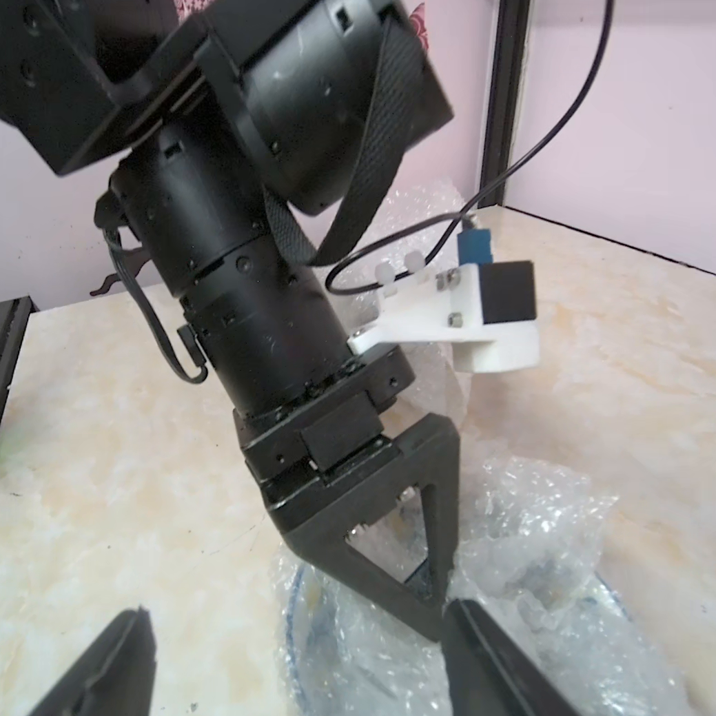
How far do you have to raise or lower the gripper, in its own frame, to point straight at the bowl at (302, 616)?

down: 6.7 cm

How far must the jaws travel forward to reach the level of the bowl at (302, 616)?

5.5 cm

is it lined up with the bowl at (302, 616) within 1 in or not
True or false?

false

